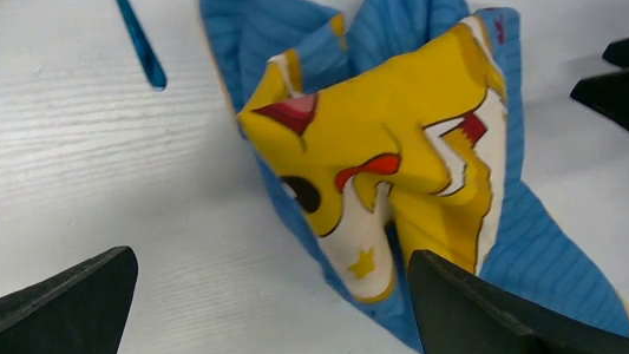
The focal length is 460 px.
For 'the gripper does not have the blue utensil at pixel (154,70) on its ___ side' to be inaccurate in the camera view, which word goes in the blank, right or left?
left
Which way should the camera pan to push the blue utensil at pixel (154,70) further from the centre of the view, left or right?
right
